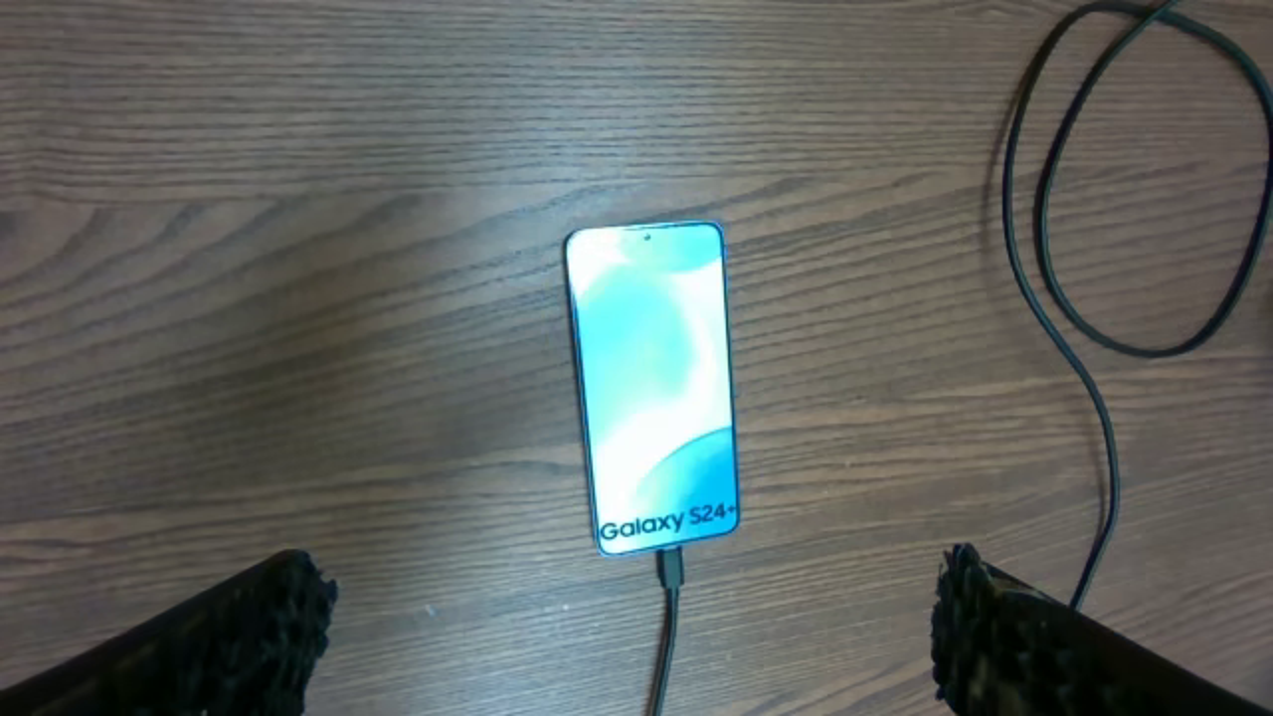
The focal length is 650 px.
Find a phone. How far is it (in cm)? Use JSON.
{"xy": [643, 269], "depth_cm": 30.0}
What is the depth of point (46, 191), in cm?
24.5
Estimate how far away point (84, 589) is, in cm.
26.8
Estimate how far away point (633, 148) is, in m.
0.30
